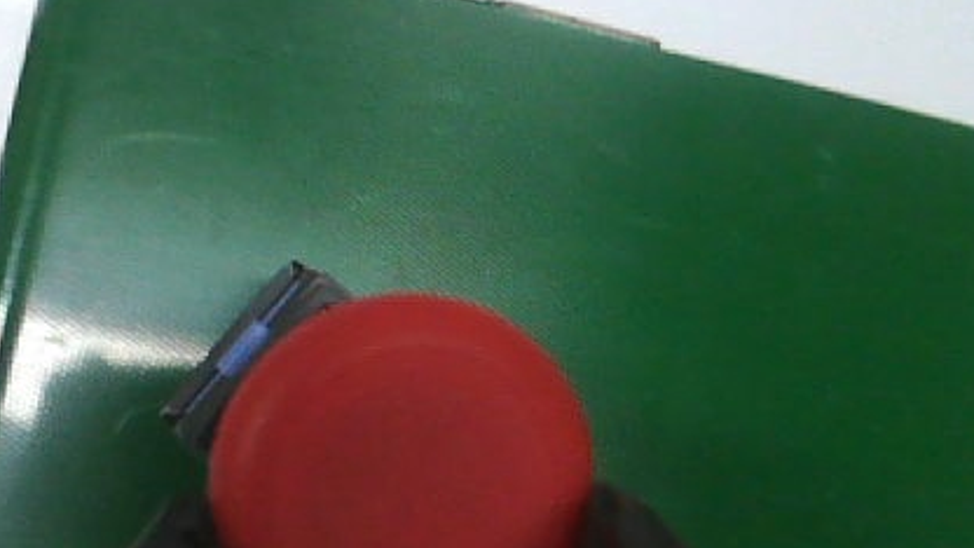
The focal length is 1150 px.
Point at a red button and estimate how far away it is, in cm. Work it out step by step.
Position in the image: (403, 467)
Edges: (213, 445), (574, 536)
Span in the image = sqrt((574 - 213)^2 + (536 - 445)^2) = 372 px
Physical span: about 4.0 cm
Distance = focal length * physical span / span in the image = 1150 * 4.0 / 372 = 12.4 cm
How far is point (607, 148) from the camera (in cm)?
21.3
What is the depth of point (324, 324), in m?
0.122
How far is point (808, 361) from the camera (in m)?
0.216
